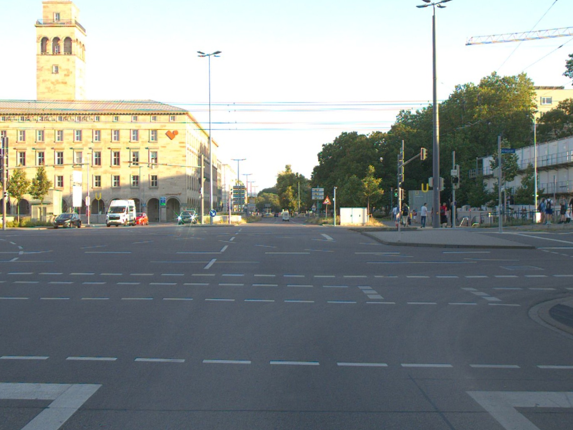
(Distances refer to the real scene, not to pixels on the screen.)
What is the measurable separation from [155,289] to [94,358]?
610 centimetres

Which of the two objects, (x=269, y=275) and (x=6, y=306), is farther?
(x=269, y=275)

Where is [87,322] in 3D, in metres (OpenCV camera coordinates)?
(-2.77, 1.42, 9.44)

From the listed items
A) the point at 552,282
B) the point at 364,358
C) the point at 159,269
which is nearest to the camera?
the point at 364,358

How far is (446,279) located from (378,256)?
611 cm

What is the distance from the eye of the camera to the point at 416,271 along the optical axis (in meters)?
16.8

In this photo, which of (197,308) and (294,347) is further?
(197,308)

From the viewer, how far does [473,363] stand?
725 cm

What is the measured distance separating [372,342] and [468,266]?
34.1ft

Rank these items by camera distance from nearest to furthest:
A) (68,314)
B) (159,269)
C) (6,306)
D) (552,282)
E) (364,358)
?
1. (364,358)
2. (68,314)
3. (6,306)
4. (552,282)
5. (159,269)

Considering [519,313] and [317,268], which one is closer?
[519,313]

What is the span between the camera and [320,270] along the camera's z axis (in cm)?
1728

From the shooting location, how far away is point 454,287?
1410 centimetres

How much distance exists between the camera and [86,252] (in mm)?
23620

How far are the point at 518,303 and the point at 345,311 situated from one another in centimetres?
332

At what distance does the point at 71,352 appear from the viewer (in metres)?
7.50

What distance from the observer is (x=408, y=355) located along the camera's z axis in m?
7.70

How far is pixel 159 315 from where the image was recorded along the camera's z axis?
33.3ft

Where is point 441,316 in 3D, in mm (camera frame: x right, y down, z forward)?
(2367, 1483, 10350)

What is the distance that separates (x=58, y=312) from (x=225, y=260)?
9721 mm

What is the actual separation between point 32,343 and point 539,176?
75963mm

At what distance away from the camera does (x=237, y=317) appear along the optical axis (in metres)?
10.1

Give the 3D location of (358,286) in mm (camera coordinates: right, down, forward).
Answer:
(1500, 1423, 14123)
